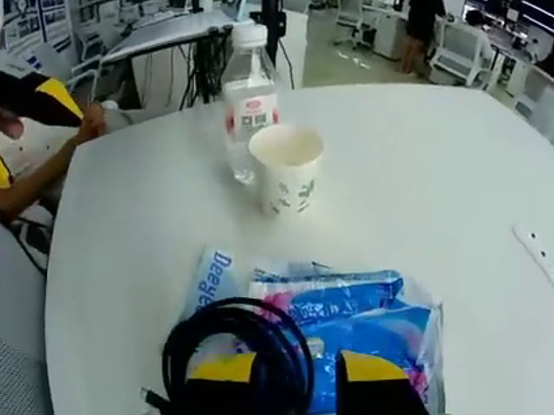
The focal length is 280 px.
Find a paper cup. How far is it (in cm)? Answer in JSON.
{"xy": [287, 152], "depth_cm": 27.2}
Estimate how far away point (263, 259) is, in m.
0.242
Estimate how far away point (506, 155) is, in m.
0.445
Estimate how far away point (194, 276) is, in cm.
24.4
